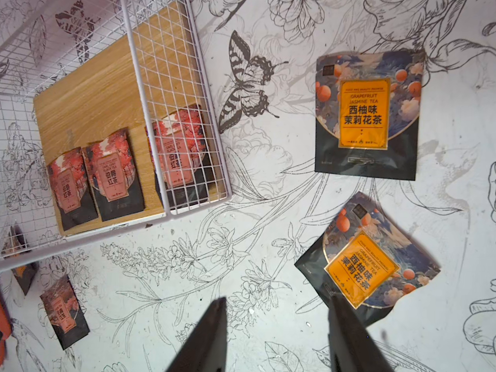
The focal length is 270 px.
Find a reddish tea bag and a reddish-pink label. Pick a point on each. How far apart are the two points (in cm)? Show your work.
Reddish tea bag: pixel (69, 180), depth ≈ 35.1 cm
Reddish-pink label: pixel (111, 177), depth ≈ 31.7 cm
Offset in the image plane ≈ 7.7 cm
Depth offset = 35.1 − 31.7 = 3.4 cm
Straight-line distance = √(offset in the image plane² + depth offset²) = √(7.7² + 3.4²) = 8.4 cm
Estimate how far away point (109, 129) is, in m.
0.317
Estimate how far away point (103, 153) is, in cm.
31.8
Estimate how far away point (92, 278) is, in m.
0.376
